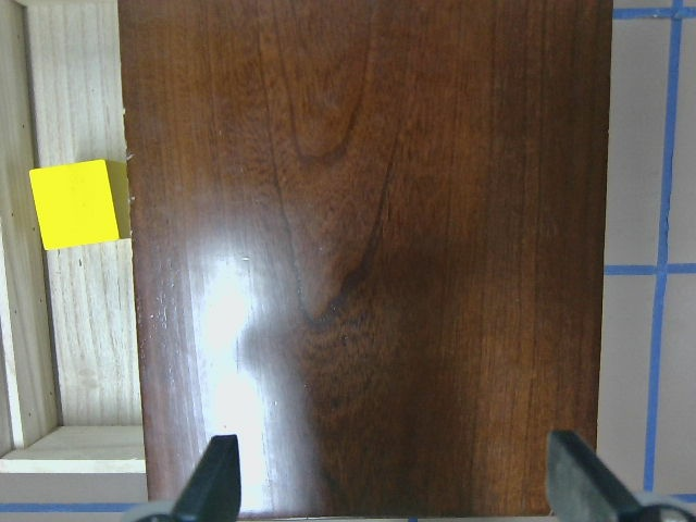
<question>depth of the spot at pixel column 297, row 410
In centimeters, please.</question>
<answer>28.3 centimeters.</answer>
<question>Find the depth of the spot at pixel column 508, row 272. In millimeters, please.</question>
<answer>275 millimeters.</answer>
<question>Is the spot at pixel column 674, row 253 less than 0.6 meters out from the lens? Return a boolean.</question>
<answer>True</answer>
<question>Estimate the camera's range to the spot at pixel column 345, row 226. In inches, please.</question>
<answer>10.7 inches.</answer>
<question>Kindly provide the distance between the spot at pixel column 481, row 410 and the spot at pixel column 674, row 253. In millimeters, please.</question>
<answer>334 millimeters.</answer>
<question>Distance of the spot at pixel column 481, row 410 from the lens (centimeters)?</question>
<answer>28.3 centimeters.</answer>
